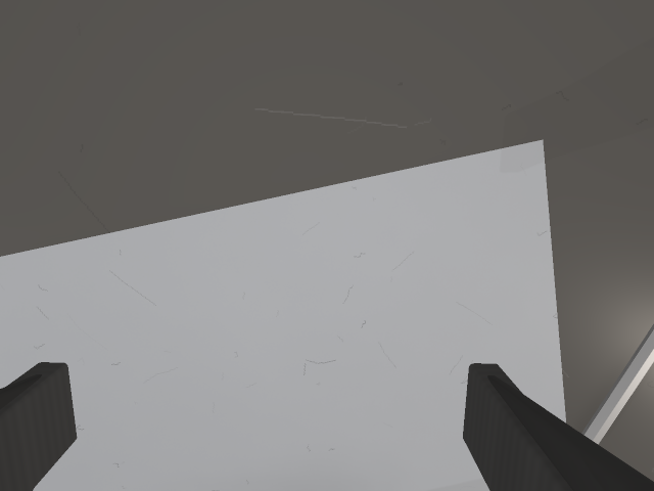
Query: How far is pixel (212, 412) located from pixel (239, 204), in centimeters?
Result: Estimated: 9.0 centimeters.
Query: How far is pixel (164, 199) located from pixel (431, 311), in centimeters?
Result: Estimated: 11.7 centimeters.
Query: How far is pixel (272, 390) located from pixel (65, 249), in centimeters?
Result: Estimated: 9.9 centimeters.
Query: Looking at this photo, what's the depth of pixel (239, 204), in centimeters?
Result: About 15.9 centimeters from the camera.
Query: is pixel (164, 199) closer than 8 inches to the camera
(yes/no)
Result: Yes.
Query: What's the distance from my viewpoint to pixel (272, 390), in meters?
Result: It's 0.177 meters away.
